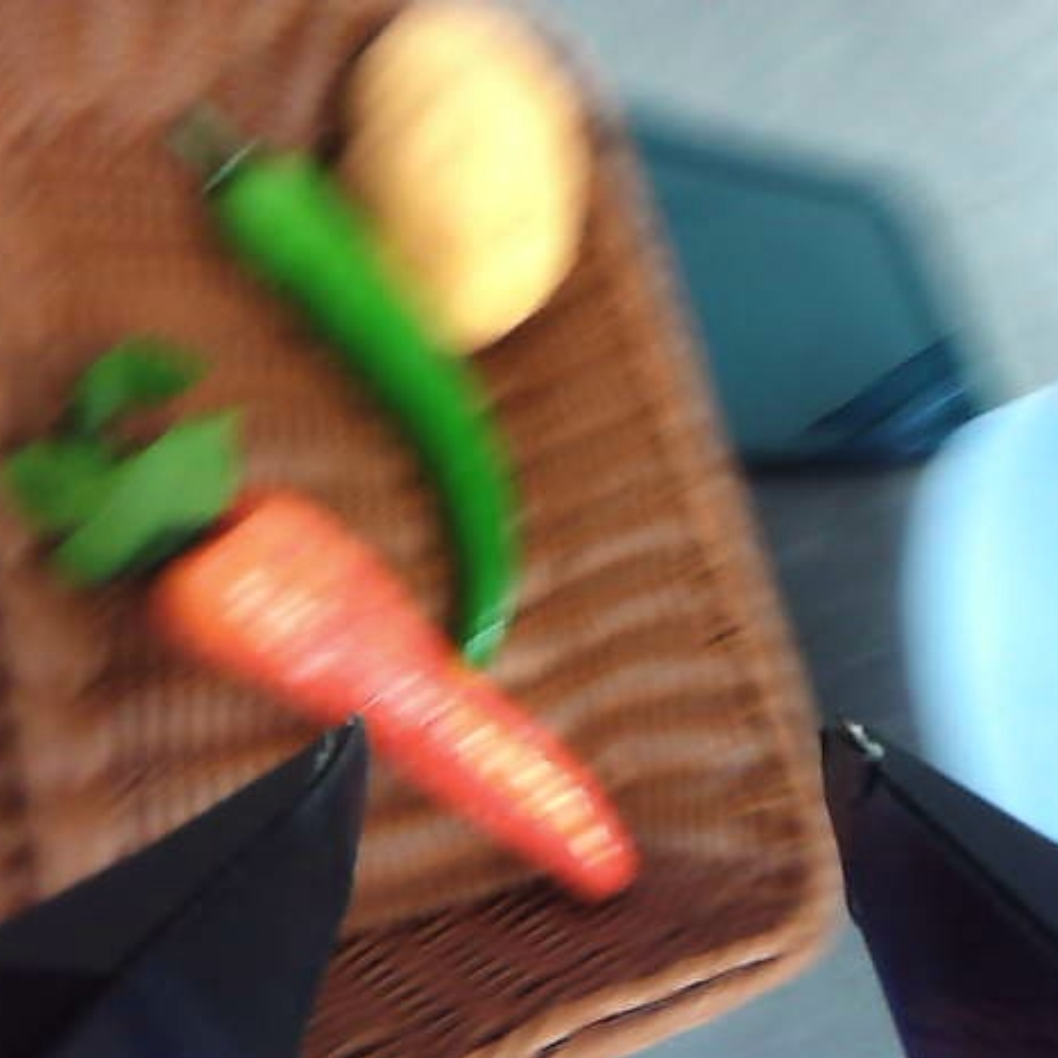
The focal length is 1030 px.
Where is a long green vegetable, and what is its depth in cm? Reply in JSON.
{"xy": [390, 365], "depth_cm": 27.8}
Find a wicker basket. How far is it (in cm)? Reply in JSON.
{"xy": [673, 683], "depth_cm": 29.6}
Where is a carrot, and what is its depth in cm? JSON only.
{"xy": [390, 692], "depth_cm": 24.9}
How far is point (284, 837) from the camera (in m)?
0.103
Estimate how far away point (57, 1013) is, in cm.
6.9
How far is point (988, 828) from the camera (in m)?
0.100
